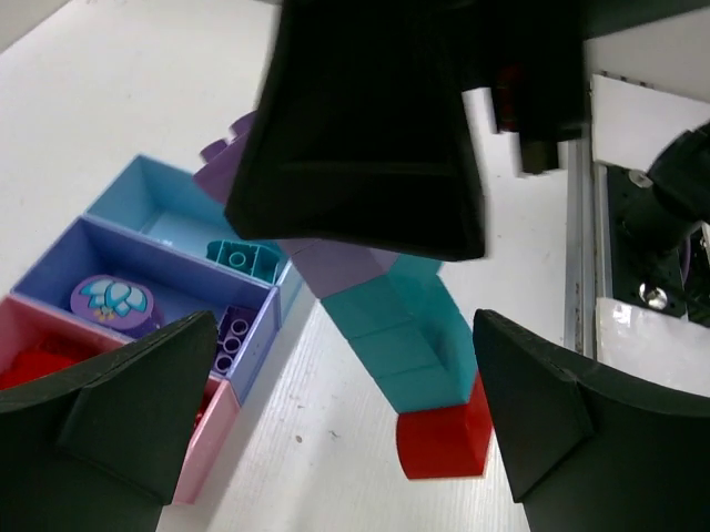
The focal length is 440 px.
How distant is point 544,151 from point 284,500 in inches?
11.96

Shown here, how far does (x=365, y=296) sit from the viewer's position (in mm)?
152

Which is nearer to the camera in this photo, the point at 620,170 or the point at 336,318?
the point at 336,318

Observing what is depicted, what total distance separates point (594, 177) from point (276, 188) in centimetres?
52.2

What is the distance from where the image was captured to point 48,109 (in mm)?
478

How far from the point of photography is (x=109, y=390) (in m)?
0.088

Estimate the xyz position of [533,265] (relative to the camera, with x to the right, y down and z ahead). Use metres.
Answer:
(0.182, -0.007, 0.450)

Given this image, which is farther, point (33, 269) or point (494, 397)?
point (33, 269)

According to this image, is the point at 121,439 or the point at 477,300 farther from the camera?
the point at 477,300

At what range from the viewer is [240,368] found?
0.291 m

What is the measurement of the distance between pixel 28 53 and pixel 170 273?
39.6 cm

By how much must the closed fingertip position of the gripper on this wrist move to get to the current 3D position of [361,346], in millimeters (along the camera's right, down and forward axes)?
(7, 12, 14)

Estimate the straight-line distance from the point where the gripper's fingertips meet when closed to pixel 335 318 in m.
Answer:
0.013

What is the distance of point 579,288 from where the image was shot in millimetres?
441

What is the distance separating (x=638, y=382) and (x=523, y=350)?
2.6 centimetres

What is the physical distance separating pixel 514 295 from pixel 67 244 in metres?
0.390

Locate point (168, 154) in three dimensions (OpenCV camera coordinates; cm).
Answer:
(-20.5, -12.7, 46.5)

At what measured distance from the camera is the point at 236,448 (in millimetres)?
325

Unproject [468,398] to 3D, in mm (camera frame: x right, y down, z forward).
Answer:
(40, 46, 158)

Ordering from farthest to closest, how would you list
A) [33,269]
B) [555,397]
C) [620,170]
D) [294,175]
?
[620,170] → [33,269] → [294,175] → [555,397]

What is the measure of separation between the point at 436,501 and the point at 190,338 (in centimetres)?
26.9

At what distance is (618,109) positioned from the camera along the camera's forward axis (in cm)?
59.9

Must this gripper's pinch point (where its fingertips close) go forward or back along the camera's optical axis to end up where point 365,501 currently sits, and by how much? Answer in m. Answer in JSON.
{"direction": "forward", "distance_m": 0.168}

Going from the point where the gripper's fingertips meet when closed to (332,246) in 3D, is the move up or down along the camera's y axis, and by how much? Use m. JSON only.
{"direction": "up", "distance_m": 0.025}

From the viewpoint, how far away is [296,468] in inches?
12.72

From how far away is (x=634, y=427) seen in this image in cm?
6.3

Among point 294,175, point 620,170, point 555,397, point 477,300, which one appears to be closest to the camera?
point 555,397
